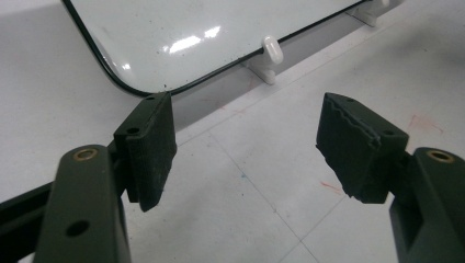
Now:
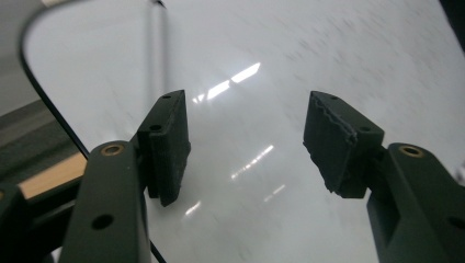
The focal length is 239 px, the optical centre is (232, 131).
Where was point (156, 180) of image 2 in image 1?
on the gripper
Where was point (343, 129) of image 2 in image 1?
on the gripper
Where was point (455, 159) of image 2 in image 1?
out of view
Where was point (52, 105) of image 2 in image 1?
out of view
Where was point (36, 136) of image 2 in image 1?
out of view
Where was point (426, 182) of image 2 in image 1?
on the gripper
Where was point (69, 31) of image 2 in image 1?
out of view
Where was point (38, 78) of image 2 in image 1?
out of view
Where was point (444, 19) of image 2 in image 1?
out of view
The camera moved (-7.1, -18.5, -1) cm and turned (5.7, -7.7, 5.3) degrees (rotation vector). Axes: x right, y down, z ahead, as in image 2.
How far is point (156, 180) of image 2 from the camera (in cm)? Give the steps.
Same point in image 1: it moves with the camera, so can't triangulate
Estimated depth ~ 8.4 cm
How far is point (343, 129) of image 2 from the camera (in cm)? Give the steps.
Same point in image 1: it moves with the camera, so can't triangulate
Estimated depth ~ 8.5 cm
